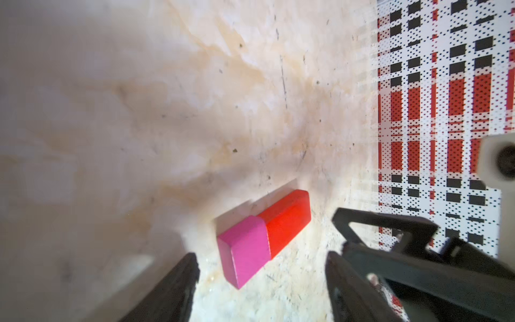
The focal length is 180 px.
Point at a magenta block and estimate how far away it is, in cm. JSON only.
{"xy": [244, 247], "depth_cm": 11.1}
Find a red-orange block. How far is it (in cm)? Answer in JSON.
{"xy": [287, 217], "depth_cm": 14.3}
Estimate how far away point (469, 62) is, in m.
0.37
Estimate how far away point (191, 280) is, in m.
0.09
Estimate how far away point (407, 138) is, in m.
0.46
